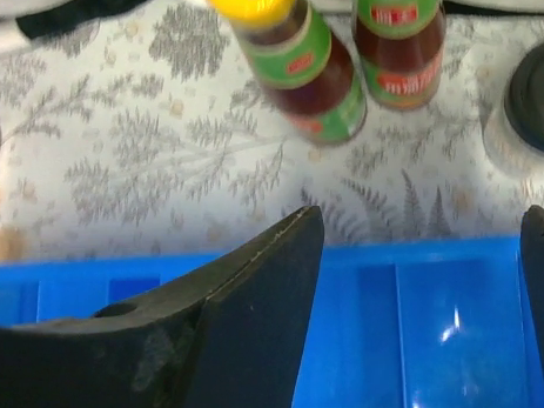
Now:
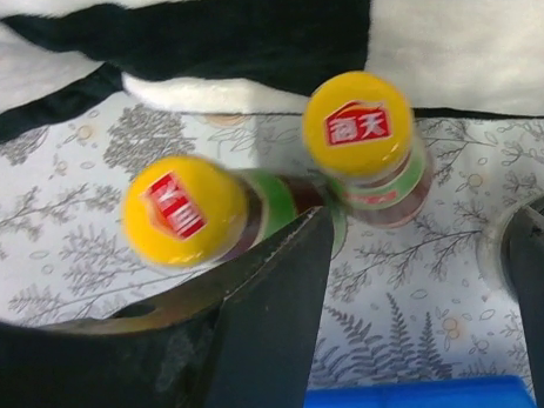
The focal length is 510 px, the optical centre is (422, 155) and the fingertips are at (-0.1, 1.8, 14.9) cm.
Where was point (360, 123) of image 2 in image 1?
out of view
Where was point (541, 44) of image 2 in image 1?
out of view
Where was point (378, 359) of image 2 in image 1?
[392, 229]
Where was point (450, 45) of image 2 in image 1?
out of view
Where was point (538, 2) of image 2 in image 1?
out of view
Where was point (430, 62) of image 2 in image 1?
out of view
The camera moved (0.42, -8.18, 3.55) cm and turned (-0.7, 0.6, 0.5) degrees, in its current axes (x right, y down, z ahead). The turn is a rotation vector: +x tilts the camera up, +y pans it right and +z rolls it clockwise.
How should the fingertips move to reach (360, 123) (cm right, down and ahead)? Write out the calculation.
Same point in image 1: out of view, so can't triangulate
Estimated depth ≈ 14.8 cm
Right of the camera = (x - centre x) · depth / focal length = (360 - 422) · 14.8 / 510 = -1.8 cm
Down from the camera = (y - centre y) · depth / focal length = (123 - 155) · 14.8 / 510 = -0.9 cm
Offset = (right, down, depth) - fingertips = (-1.8, -0.9, 14.8) - (-0.1, 1.8, 14.9) = (-1.7, -2.7, -0.1) cm
Is that point where the fingertips would close? no
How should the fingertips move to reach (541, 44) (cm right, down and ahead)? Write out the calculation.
Same point in image 1: out of view, so can't triangulate
Estimated depth ≈ 24.0 cm
Right of the camera = (x - centre x) · depth / focal length = (541 - 422) · 24.0 / 510 = 5.6 cm
Down from the camera = (y - centre y) · depth / focal length = (44 - 155) · 24.0 / 510 = -5.2 cm
Offset = (right, down, depth) - fingertips = (5.6, -5.2, 24.0) - (-0.1, 1.8, 14.9) = (5.7, -7.0, 9.1) cm
Is that point where the fingertips would close? no
